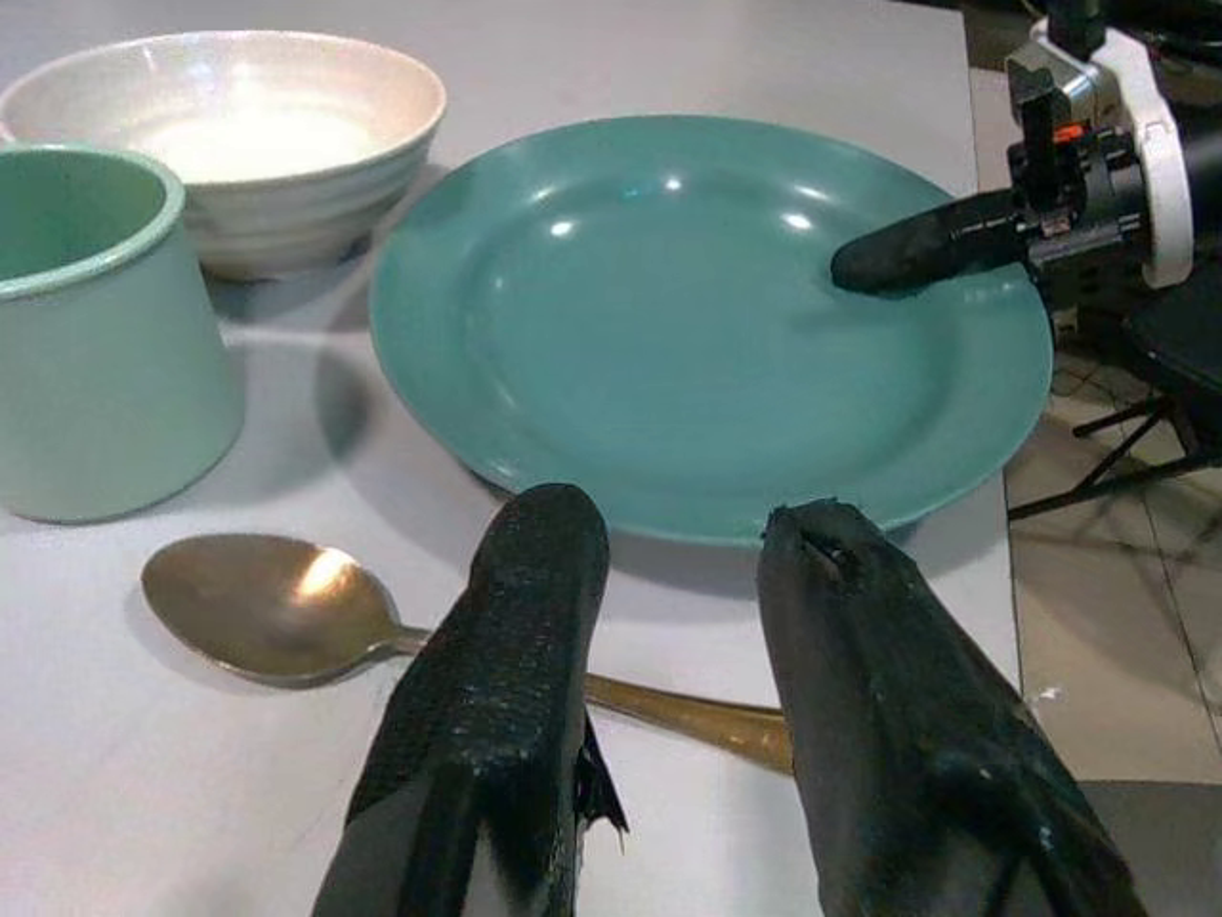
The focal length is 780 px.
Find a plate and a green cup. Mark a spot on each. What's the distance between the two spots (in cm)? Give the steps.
Plate: at (608, 314), depth ≈ 30.7 cm
Green cup: at (121, 396), depth ≈ 20.8 cm
Gap in the image plane ≈ 13.7 cm
Depth gap = 30.7 - 20.8 = 9.9 cm
Total distance = √(gap in the image plane² + depth gap²) = √(13.7² + 9.9²) = 16.9 cm
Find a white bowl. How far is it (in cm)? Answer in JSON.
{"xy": [294, 134], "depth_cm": 35.7}
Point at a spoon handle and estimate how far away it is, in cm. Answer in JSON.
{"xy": [749, 730], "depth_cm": 19.5}
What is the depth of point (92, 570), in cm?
21.9
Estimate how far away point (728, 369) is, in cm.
29.0
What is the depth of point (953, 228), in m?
0.283
